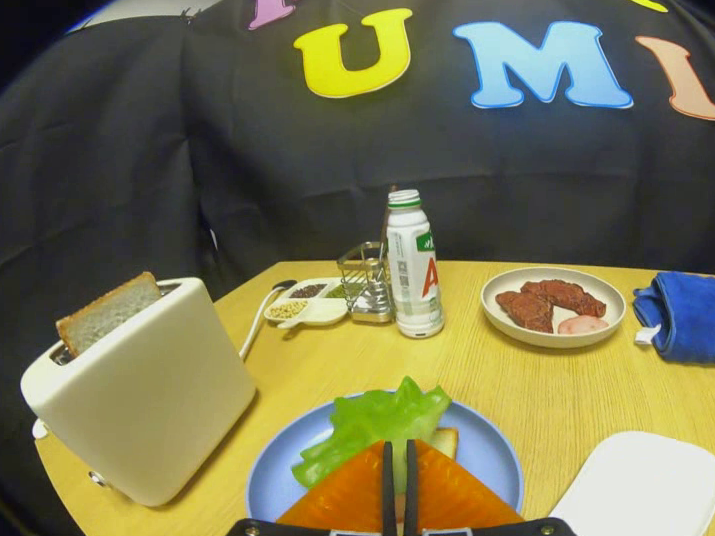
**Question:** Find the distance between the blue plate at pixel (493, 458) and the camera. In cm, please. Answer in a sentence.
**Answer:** The z-distance from the camera to the blue plate at pixel (493, 458) is 22.4 centimetres.

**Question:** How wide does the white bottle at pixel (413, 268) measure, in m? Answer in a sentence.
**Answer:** Width-wise, the white bottle at pixel (413, 268) comes in at 0.060 metres.

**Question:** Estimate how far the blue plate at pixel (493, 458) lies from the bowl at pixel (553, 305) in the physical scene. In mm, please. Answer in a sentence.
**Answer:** The vector from the bowl at pixel (553, 305) to the blue plate at pixel (493, 458) has a length of 306 millimetres.

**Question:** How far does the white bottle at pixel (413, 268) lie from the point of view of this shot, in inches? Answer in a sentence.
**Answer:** The estimated depth of the white bottle at pixel (413, 268) from the camera is 15.2 inches.

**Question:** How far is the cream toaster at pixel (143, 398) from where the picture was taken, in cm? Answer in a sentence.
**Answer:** The distance between the lens and the cream toaster at pixel (143, 398) is 19.7 centimetres.

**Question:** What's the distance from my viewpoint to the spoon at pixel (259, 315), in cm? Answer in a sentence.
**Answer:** In camera coordinates, the spoon at pixel (259, 315) has a depth of 50.9 centimetres.

